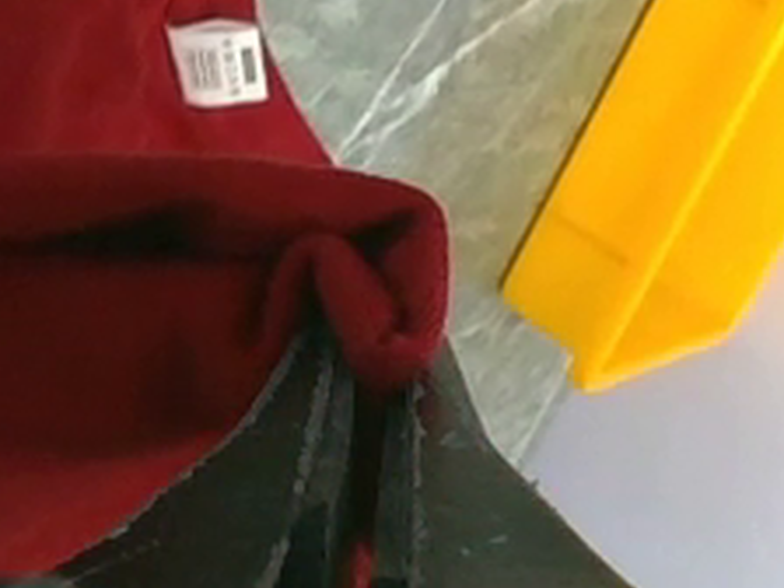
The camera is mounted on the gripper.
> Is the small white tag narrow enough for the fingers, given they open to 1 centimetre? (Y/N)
N
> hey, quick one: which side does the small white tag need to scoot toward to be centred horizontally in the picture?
right
